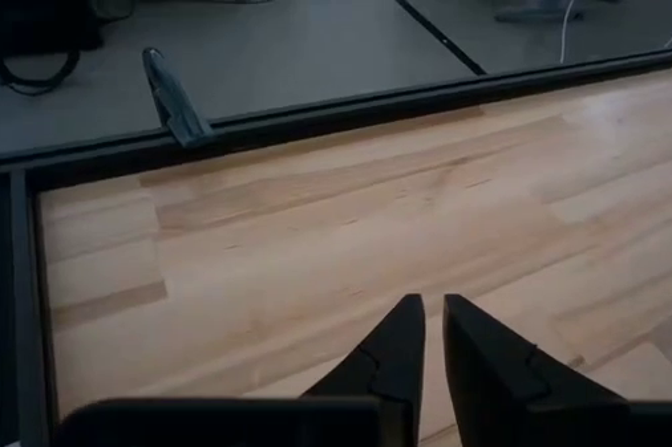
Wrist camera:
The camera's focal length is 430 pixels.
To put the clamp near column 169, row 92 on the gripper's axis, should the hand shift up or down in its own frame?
Up
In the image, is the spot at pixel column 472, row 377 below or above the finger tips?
Below
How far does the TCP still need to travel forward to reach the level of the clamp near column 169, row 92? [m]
0.228 m
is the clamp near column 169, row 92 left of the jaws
Yes
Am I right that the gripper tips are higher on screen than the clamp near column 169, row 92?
No
